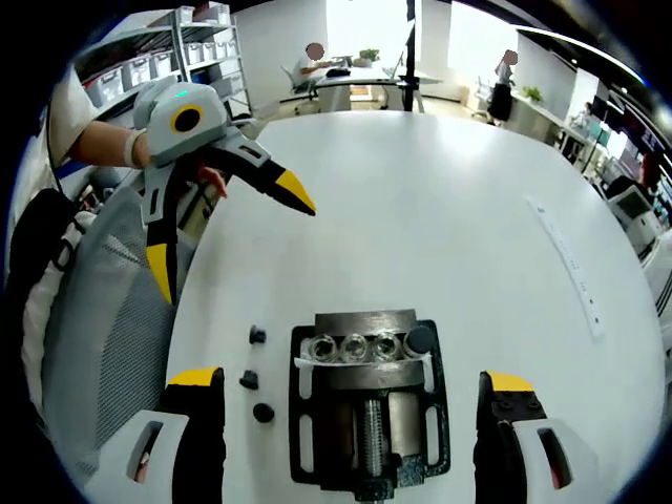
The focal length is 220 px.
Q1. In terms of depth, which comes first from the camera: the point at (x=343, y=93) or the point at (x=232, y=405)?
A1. the point at (x=232, y=405)

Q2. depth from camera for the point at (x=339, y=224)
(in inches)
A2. 11.3 inches

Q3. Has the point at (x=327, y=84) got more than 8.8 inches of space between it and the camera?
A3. yes

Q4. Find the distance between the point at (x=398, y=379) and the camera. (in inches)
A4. 5.6 inches

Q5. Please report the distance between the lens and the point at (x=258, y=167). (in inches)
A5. 7.1 inches

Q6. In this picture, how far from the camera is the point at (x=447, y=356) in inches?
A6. 7.4 inches

